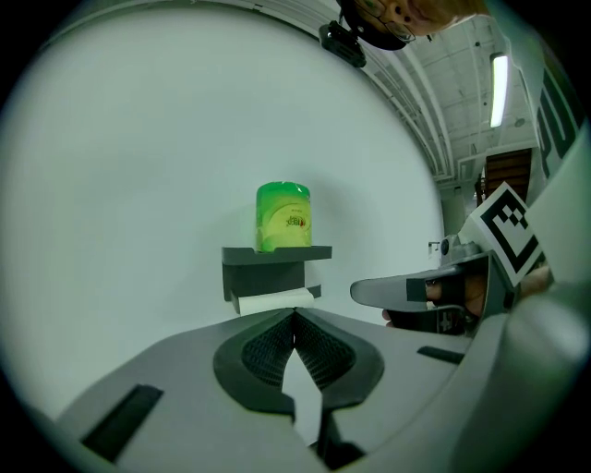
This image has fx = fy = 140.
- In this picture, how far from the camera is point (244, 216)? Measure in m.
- It's roughly 0.242 metres from the lens.
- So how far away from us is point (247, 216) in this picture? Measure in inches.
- The depth is 9.7 inches.
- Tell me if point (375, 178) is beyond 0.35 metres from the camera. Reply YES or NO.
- YES.
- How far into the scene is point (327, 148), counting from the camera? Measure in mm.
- Approximately 361 millimetres.
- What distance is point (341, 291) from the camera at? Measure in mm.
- The depth is 360 millimetres.
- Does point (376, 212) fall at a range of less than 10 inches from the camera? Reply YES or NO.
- NO.
